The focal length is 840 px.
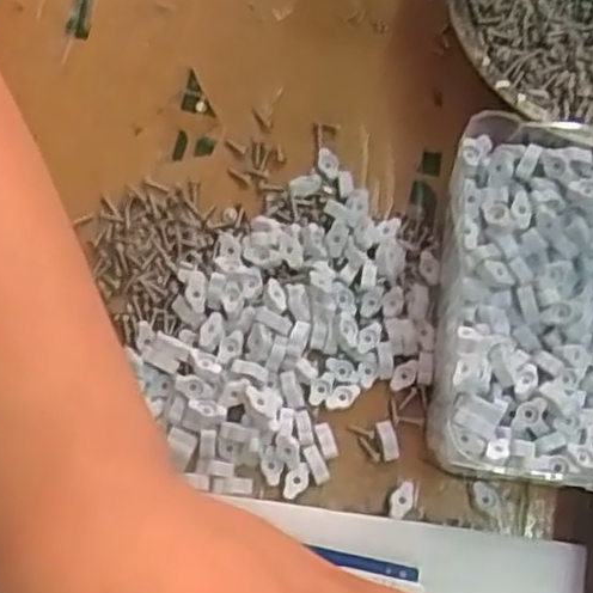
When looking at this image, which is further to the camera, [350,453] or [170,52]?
[170,52]

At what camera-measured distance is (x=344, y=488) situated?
0.296 metres

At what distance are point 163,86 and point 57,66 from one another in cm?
4.5

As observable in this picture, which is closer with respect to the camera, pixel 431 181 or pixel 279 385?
pixel 279 385

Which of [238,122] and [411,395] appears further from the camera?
[238,122]

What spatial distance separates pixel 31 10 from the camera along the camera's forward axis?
353mm

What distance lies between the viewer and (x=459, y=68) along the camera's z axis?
0.357 m

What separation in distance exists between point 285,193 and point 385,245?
0.147 feet

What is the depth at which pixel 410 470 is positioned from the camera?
300 millimetres

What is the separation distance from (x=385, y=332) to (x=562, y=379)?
6.4cm

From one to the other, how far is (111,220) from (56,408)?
4.62 inches

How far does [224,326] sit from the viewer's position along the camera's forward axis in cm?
30.2

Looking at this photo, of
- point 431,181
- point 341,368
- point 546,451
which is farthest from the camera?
point 431,181

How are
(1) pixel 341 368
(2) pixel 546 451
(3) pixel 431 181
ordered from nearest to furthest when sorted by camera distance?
(2) pixel 546 451
(1) pixel 341 368
(3) pixel 431 181

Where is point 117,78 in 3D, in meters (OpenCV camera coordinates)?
(-0.072, -0.087, 0.341)

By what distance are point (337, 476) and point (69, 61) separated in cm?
19.8

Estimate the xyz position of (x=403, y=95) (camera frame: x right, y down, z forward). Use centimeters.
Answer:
(4.4, -8.2, 35.4)

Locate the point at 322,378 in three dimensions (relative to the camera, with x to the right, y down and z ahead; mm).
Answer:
(9, 30, 304)

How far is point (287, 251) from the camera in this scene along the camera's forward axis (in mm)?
311

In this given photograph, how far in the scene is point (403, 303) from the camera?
12.44 inches

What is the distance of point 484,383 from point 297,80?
0.153 metres

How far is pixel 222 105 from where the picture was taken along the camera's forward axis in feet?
1.130

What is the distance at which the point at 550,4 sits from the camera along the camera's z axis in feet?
1.146
